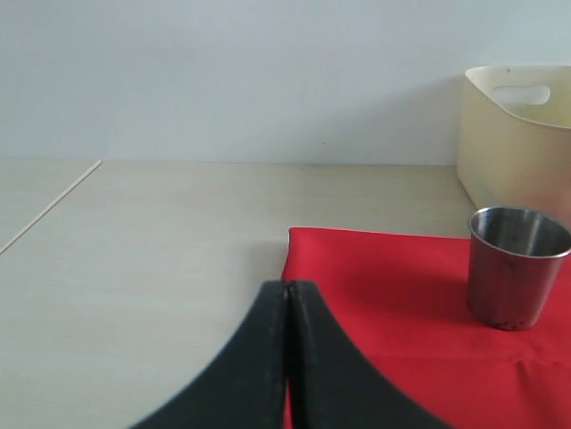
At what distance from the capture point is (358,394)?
7.1 centimetres

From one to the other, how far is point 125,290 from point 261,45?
0.367 m

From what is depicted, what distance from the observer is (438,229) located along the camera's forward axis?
54.1cm

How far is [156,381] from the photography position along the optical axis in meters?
0.366

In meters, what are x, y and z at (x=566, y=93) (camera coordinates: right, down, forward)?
(0.371, -0.160, 0.612)

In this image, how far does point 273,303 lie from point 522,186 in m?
0.449

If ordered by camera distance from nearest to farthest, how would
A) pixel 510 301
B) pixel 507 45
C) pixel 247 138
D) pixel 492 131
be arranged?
pixel 510 301 → pixel 492 131 → pixel 507 45 → pixel 247 138

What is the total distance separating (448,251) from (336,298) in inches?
5.57

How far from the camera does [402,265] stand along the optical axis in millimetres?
462

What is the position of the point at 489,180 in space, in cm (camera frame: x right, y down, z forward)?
(23.4, -3.9, 53.6)

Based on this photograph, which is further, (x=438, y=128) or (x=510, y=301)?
(x=438, y=128)

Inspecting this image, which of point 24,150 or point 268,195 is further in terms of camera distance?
point 24,150

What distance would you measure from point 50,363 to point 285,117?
0.434 metres

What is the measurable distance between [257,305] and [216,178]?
585mm

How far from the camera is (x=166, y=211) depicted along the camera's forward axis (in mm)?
593

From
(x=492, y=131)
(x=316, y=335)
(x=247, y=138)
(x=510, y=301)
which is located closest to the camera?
(x=316, y=335)

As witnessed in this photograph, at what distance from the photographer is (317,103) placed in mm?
661

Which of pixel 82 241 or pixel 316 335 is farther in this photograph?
pixel 82 241

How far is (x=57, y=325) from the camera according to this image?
0.420m

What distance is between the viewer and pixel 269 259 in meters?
0.496

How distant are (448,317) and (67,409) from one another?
30.6 cm

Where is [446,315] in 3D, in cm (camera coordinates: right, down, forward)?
(13.8, 8.6, 40.4)

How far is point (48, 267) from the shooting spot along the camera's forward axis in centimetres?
49.4
